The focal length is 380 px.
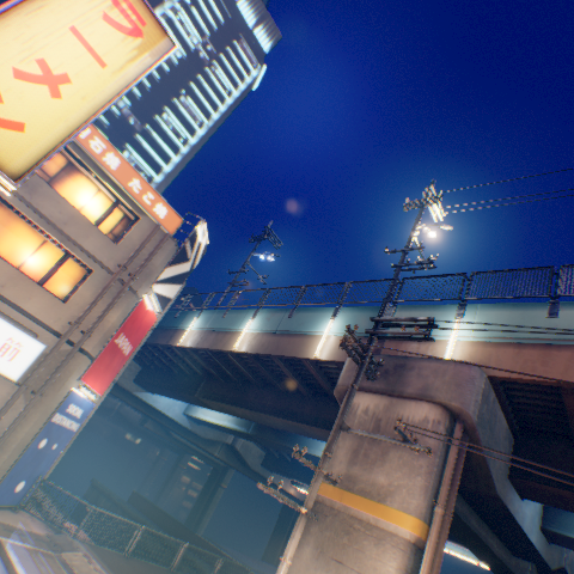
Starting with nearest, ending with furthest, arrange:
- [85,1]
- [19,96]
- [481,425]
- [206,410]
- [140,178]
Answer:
1. [19,96]
2. [85,1]
3. [481,425]
4. [140,178]
5. [206,410]

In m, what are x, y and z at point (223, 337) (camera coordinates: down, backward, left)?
(2.69, -19.59, 3.29)

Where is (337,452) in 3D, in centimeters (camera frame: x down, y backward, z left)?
(472, -1054, -144)

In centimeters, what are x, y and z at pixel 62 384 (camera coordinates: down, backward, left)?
(357, -1371, 808)

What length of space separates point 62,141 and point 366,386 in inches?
379

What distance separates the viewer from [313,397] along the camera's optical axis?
18.0 meters

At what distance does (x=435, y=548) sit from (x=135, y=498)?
26.4 metres

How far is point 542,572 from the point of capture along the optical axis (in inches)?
755

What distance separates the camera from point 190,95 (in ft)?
170

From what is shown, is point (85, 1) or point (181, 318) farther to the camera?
point (181, 318)

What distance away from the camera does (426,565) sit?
8.01 metres

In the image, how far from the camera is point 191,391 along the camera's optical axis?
2410cm

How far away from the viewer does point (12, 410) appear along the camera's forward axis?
12591 millimetres

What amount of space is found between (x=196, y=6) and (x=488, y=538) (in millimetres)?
64127

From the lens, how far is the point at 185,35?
51811 mm

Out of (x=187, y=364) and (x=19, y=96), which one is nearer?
(x=19, y=96)

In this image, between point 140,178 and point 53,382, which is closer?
point 53,382

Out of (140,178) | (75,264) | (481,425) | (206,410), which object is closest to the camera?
(481,425)

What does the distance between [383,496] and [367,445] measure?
141 cm

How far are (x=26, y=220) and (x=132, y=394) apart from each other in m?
20.0

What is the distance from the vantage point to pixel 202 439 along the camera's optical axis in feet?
115

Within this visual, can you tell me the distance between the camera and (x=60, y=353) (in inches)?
541

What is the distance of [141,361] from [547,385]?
2753 cm
